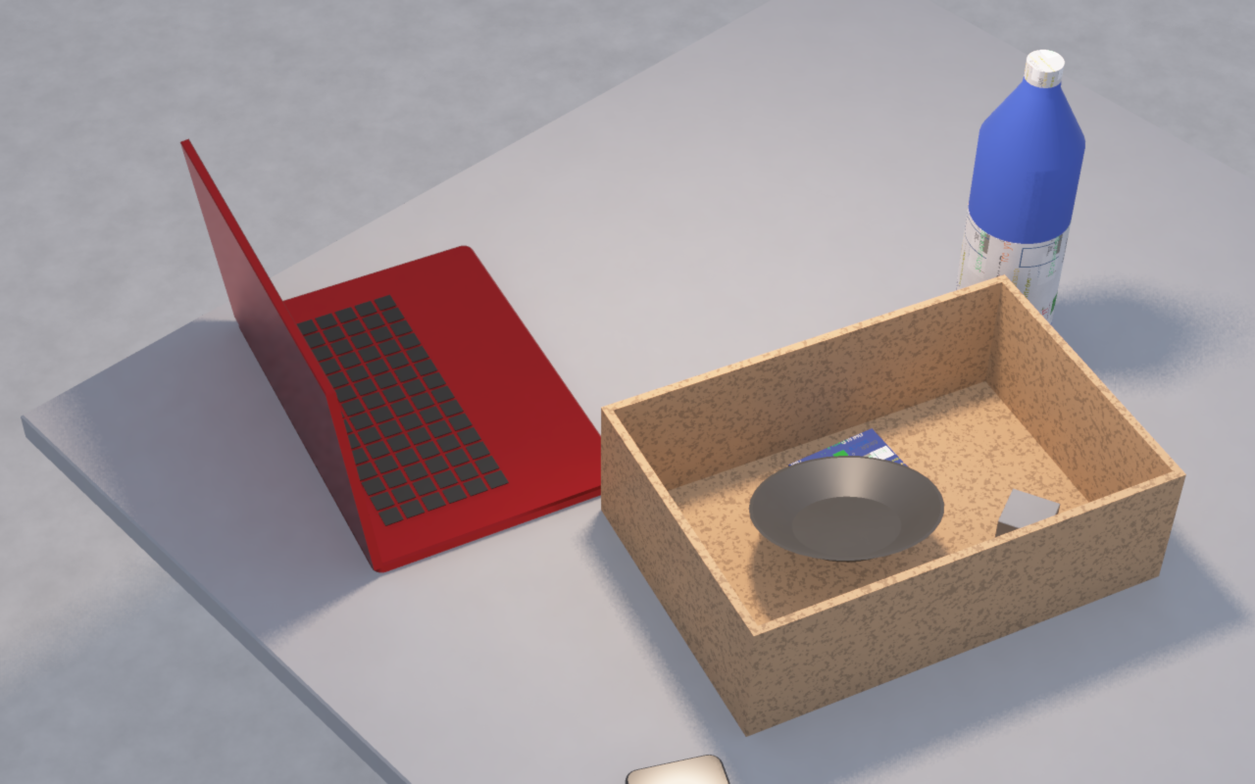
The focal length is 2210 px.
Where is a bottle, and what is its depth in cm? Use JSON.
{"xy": [1025, 187], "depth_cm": 181.5}
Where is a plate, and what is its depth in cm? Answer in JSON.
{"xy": [846, 508], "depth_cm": 179.3}
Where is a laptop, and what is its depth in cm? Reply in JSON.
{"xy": [412, 395], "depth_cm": 192.3}
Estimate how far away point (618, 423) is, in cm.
174.8
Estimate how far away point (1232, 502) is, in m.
1.857
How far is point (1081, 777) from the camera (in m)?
1.653
